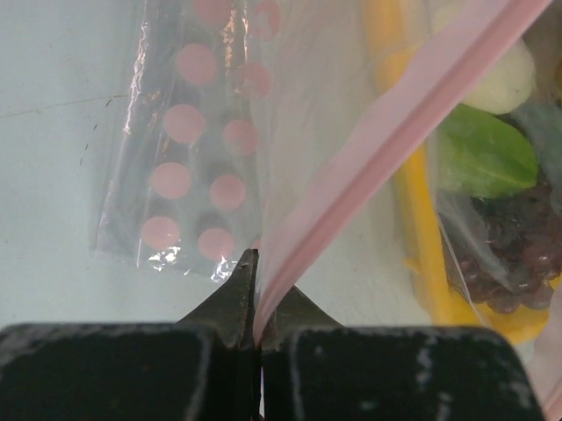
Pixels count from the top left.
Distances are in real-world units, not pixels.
the point at (x=405, y=186) → the point at (x=259, y=88) length: 126 millimetres
Euclidean distance the point at (x=448, y=200) to the point at (x=188, y=122): 191 millimetres
measured depth of the point at (x=124, y=212): 272 millimetres
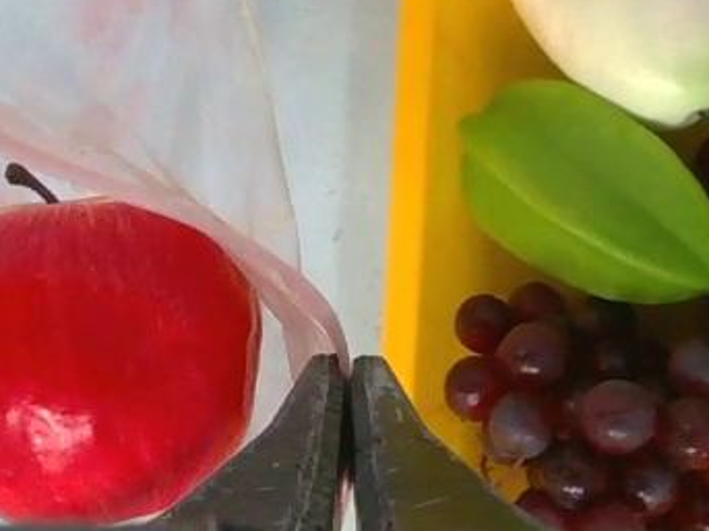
the point at (x=158, y=484) → the point at (x=633, y=515) length: 153 millimetres
Euclidean distance the point at (x=499, y=395) to the point at (x=141, y=428): 143 millimetres
measured depth of the point at (x=499, y=395): 272 millimetres
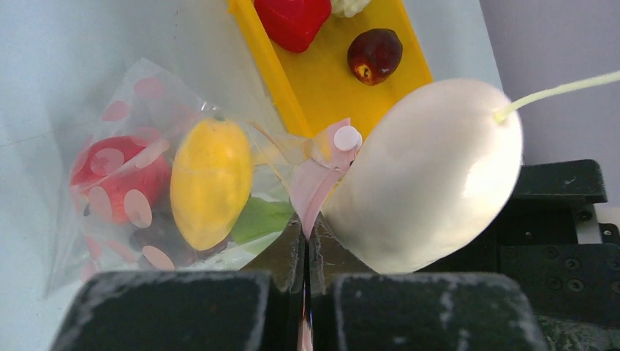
the point at (x=345, y=207) → the point at (x=23, y=259) length: 324 millimetres
Euclidean distance the point at (x=446, y=17) to the point at (x=110, y=208): 643 millimetres
measured depth of the point at (x=345, y=207): 124 millimetres
